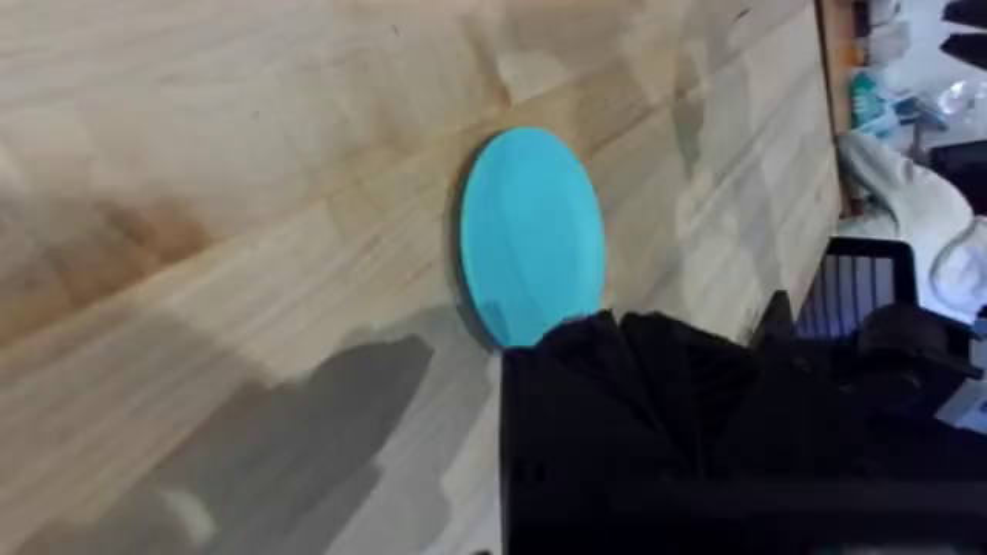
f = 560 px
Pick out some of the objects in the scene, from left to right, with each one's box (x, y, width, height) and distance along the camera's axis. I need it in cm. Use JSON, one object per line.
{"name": "turquoise oval plate", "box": [460, 128, 145, 219], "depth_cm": 28.0}
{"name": "white cloth", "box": [837, 131, 150, 193], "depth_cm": 149.6}

